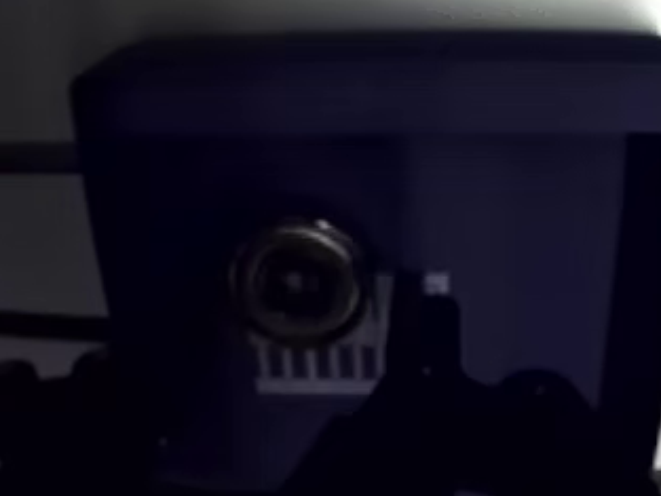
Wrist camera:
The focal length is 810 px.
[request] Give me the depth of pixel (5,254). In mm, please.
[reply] 210 millimeters
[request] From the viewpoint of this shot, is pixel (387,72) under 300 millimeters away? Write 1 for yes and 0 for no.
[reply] 1
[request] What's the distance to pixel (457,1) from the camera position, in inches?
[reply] 6.6 inches
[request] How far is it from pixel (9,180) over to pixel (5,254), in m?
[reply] 0.022 meters
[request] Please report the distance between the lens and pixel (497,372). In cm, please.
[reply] 20.1 centimeters
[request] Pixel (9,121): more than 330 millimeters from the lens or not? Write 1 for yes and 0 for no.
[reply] 0
